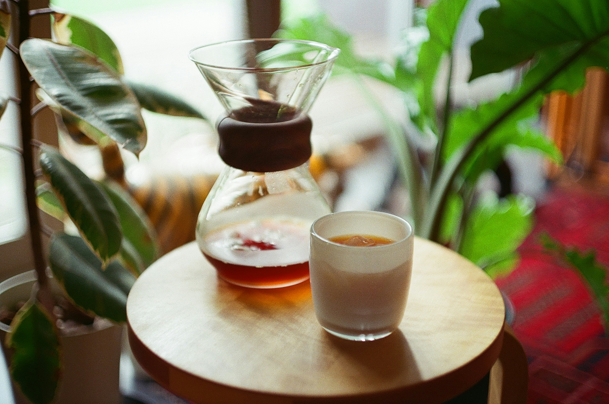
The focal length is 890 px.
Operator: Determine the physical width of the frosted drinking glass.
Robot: 0.08 meters
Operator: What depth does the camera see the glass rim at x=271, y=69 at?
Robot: 0.71 meters
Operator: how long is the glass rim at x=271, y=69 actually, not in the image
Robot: 0.13 meters
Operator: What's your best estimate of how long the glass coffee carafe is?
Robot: 0.21 meters
